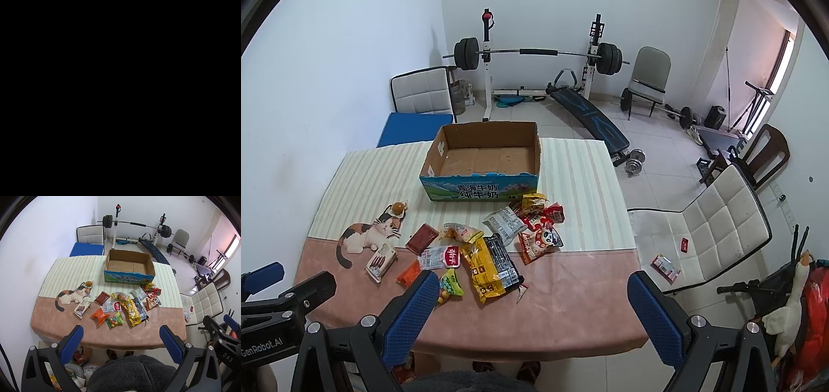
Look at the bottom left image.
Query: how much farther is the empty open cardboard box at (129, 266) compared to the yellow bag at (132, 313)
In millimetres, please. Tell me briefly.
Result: Something like 201 mm.
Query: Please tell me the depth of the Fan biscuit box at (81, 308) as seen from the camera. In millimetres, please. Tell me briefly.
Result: Depth: 520 mm.
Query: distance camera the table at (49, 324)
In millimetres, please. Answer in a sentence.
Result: It's 467 mm away.
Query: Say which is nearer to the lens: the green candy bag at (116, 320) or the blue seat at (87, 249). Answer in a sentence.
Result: That's the green candy bag.
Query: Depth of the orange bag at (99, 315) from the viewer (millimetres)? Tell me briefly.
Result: 501 mm from the camera.
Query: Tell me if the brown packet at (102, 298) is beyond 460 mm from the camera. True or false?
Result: true
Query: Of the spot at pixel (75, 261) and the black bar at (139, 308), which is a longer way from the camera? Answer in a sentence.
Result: I think the spot at pixel (75, 261).
